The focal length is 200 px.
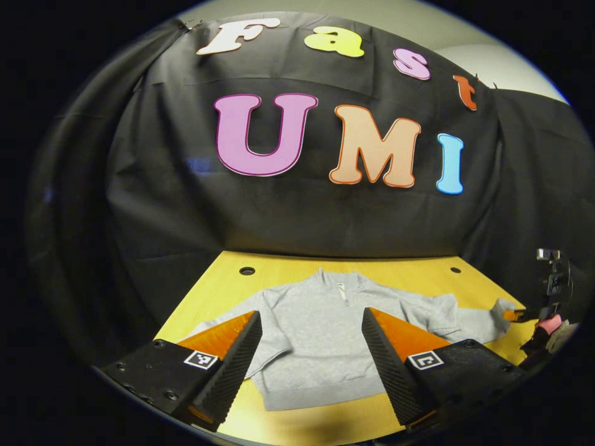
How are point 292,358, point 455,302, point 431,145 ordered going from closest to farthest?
1. point 292,358
2. point 455,302
3. point 431,145

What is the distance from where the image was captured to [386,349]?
7.7 cm

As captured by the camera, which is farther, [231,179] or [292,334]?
[231,179]

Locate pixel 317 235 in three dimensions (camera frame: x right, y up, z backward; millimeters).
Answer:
(64, -45, -645)

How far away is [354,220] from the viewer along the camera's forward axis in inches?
24.49

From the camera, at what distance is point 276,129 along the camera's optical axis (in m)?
0.503

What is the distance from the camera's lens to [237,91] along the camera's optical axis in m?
0.451

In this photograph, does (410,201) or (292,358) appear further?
(410,201)

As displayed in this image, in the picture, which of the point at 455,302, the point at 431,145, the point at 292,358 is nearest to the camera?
the point at 292,358

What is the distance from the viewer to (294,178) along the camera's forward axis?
22.10 inches

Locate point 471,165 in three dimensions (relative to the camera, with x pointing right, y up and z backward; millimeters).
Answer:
(684, 269, -527)

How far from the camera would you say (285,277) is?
56.4 cm

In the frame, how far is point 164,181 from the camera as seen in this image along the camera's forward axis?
0.510m

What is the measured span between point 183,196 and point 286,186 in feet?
1.091

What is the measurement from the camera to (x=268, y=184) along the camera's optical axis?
0.569 metres

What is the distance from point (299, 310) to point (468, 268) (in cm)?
71.8

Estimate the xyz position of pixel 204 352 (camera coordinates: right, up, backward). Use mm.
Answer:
(-50, -75, -74)

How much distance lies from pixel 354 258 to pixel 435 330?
43.6cm

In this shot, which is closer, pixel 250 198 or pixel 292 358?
pixel 292 358

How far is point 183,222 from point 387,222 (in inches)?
26.91

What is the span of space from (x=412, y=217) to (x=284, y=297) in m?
0.520

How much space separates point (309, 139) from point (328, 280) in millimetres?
462

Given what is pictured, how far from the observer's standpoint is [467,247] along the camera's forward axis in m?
0.653
